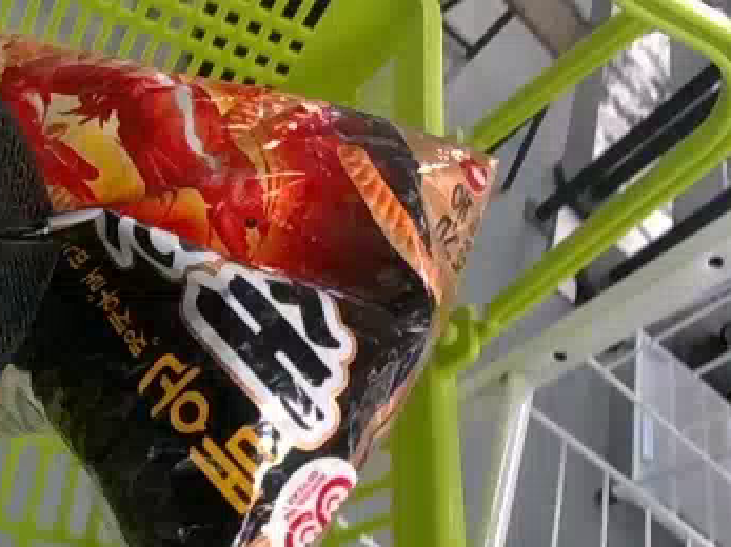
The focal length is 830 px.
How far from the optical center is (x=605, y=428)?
2096mm

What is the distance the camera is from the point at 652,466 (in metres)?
1.957

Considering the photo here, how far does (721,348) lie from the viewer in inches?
105.24

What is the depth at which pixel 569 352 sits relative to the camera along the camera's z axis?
1.122 ft
